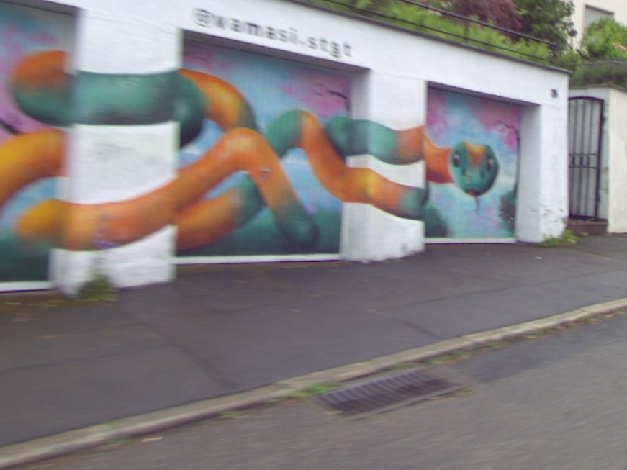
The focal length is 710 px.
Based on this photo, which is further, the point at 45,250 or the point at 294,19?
the point at 294,19

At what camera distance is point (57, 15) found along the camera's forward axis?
6396 millimetres

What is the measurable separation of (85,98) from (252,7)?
194 cm

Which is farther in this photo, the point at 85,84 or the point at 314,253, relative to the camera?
the point at 314,253

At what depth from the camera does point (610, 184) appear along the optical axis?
11092mm

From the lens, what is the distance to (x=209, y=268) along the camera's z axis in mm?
7127

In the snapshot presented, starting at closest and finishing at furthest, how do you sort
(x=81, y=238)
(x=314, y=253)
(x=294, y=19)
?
(x=81, y=238) → (x=294, y=19) → (x=314, y=253)

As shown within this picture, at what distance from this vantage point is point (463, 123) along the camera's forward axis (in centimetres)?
950

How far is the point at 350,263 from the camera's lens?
26.3 feet

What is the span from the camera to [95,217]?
6264 mm

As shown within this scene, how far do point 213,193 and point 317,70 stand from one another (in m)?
1.84

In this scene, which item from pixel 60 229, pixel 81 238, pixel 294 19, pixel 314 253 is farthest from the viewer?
pixel 314 253

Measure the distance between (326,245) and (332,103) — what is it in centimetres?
159

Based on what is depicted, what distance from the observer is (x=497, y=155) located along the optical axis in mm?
9989

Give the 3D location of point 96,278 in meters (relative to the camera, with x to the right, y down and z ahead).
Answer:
(-1.80, 0.34, 6.25)

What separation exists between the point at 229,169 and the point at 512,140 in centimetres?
465

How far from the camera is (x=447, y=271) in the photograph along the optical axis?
7.60m

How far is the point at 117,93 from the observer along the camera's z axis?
636 cm

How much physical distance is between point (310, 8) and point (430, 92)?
2245 millimetres

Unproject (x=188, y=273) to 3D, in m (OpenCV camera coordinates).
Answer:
(-1.17, 0.34, 6.99)

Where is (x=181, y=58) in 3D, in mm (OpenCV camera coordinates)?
(-1289, -1676, 7067)

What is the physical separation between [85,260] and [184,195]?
1.29 metres

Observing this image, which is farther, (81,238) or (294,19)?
(294,19)
